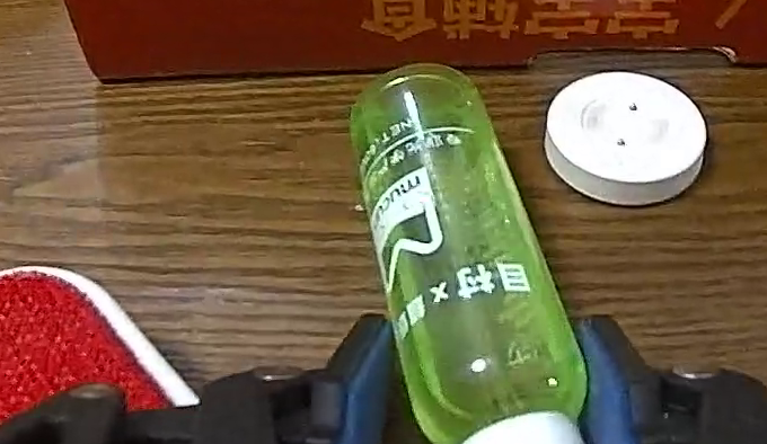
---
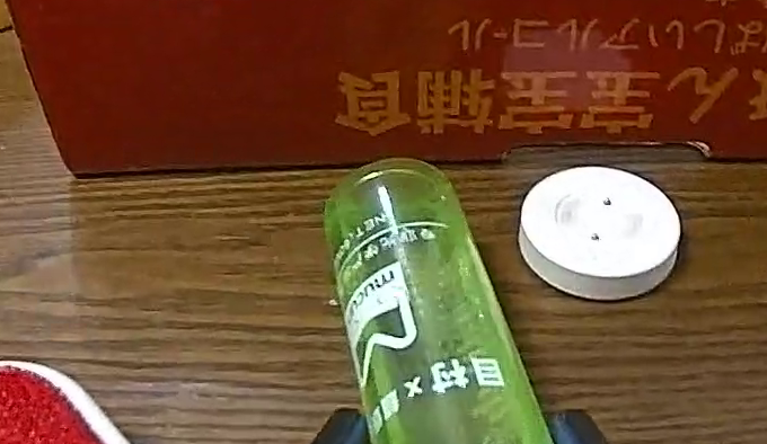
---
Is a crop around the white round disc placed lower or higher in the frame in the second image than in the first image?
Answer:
lower
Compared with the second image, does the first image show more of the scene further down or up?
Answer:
down
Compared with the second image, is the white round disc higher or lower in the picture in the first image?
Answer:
higher
